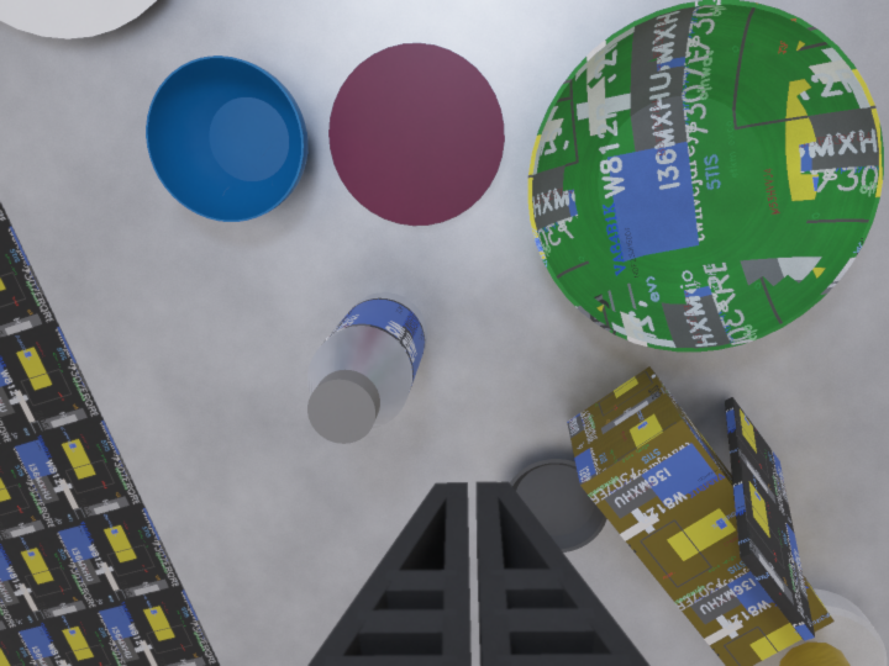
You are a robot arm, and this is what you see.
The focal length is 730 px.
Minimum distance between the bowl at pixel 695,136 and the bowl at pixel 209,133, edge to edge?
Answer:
roughly 4.5 in
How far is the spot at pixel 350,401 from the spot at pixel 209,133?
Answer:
roughly 7.6 in
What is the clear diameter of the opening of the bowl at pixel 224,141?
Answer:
roughly 3.2 in
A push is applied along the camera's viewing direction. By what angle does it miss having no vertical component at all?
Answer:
roughly 73°
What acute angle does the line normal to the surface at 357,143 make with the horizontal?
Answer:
roughly 90°
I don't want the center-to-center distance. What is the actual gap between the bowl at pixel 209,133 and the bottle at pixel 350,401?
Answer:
roughly 2.7 in
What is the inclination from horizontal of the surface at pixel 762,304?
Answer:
roughly 53°
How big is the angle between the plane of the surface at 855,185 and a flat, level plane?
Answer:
roughly 57°
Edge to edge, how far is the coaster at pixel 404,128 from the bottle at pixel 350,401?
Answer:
roughly 1.6 in
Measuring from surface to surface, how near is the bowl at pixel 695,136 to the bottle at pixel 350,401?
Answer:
roughly 3.1 in
